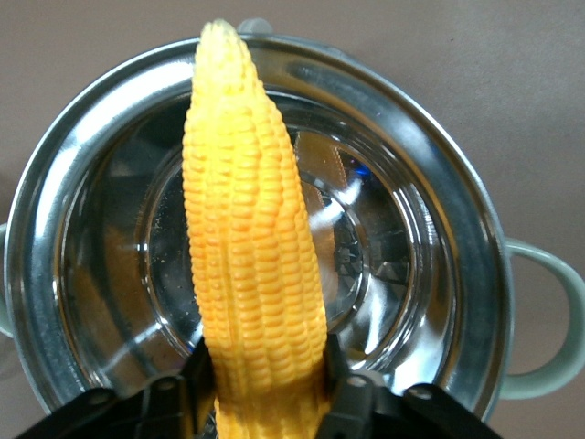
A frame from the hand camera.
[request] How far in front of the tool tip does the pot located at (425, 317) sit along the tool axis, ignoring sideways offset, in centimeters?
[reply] 2.5 cm
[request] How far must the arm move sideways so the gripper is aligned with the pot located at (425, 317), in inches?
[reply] 3.2 in right
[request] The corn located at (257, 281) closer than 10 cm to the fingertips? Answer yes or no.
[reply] Yes
